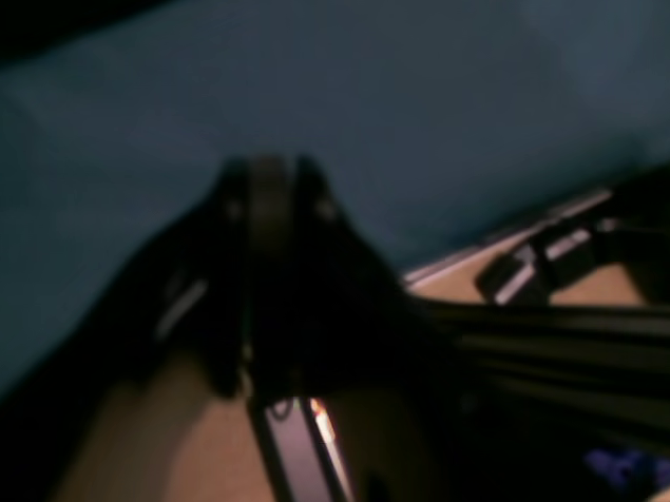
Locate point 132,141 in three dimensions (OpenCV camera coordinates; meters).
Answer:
(-0.071, -0.038, 0.194)

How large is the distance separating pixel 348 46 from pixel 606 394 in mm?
217

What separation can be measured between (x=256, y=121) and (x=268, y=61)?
2.4 cm

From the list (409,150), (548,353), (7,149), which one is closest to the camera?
(7,149)

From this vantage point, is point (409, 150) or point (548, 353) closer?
point (409, 150)

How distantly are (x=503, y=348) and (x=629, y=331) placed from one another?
8.3 cm

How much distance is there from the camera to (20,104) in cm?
18.2

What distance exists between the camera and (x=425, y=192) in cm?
22.8

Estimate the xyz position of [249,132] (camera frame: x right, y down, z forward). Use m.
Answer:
(-0.032, -0.044, 0.207)

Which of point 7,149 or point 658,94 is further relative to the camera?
point 658,94

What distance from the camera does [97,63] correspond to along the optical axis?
19.1 cm

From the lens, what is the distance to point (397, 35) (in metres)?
0.229

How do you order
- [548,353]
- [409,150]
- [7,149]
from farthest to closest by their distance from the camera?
1. [548,353]
2. [409,150]
3. [7,149]

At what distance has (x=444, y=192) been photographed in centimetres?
23.1

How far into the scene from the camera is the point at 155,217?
0.194 meters

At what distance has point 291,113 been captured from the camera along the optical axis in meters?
0.213

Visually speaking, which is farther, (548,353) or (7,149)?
(548,353)

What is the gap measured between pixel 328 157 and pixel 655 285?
124.7cm

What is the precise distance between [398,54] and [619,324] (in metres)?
0.191

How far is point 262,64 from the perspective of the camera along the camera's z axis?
21.1 centimetres

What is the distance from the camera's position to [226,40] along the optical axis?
20.7 centimetres

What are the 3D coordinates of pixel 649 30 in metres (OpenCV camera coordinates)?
(0.138, -0.098, 0.269)

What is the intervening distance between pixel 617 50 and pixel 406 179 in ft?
0.387
